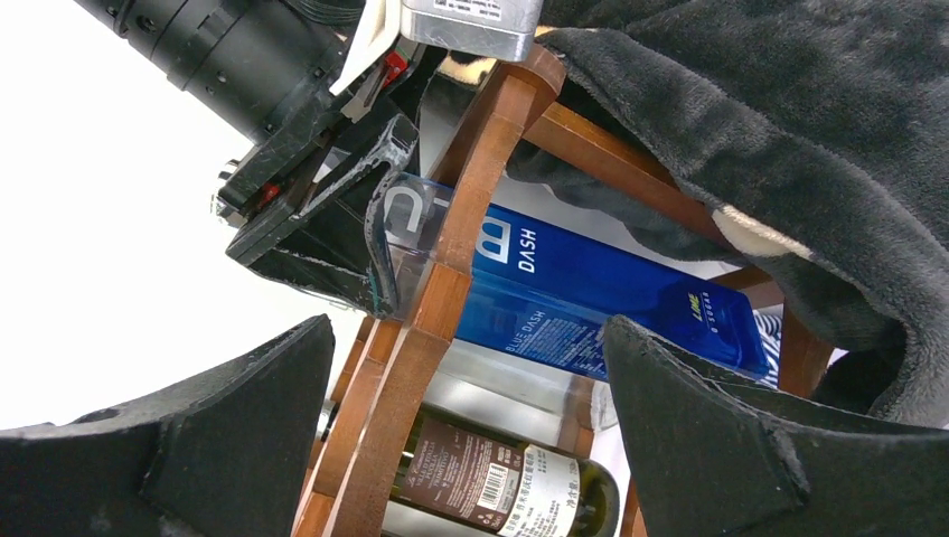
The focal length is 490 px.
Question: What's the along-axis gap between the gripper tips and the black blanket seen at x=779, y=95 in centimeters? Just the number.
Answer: 10.5

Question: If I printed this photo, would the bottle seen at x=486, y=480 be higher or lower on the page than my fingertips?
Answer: lower

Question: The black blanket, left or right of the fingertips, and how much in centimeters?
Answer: right 13.2

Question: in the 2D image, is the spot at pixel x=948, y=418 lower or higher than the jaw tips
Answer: lower

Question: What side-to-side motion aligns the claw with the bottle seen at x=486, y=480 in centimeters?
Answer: right 1.1

